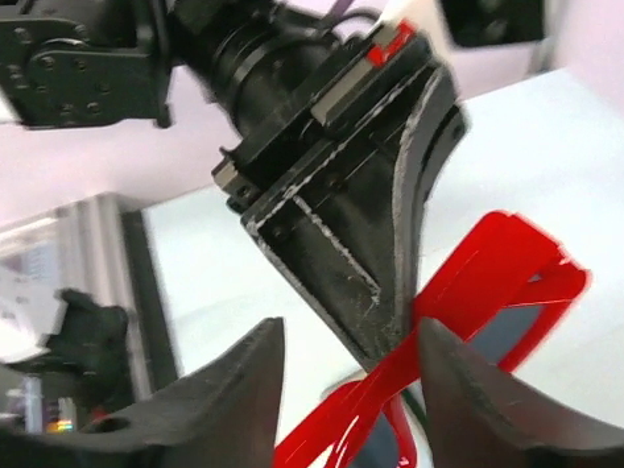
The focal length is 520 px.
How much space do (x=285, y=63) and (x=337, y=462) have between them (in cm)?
16.0

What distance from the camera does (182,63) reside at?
0.871 feet

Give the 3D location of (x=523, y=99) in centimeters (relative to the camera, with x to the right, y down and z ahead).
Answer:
(32.7, -20.9, 78.8)

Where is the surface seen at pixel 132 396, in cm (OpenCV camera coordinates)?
(-19.5, 17.7, 56.8)

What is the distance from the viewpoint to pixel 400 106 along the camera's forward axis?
0.669 feet

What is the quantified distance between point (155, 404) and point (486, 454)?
0.177 ft

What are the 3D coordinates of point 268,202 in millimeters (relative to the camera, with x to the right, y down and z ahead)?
(-17, -12, 207)

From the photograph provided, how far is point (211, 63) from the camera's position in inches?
9.71

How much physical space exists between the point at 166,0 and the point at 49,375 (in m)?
0.380

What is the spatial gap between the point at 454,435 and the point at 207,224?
65.5cm

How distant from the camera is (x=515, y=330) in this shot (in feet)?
1.805

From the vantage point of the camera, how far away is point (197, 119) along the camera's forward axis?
0.748 metres

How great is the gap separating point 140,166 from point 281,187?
619 mm

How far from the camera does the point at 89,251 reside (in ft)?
2.374

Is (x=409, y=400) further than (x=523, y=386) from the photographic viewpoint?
Yes

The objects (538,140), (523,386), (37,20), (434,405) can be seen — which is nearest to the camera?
(523,386)

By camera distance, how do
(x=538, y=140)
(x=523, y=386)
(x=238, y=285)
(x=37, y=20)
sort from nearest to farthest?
1. (x=523, y=386)
2. (x=37, y=20)
3. (x=238, y=285)
4. (x=538, y=140)

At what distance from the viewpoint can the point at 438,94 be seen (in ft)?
0.657

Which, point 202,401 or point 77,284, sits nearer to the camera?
point 202,401

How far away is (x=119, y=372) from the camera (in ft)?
1.802

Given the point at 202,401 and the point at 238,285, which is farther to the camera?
the point at 238,285

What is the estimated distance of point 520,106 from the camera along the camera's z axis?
2.559ft

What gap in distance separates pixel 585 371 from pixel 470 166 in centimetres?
32.1
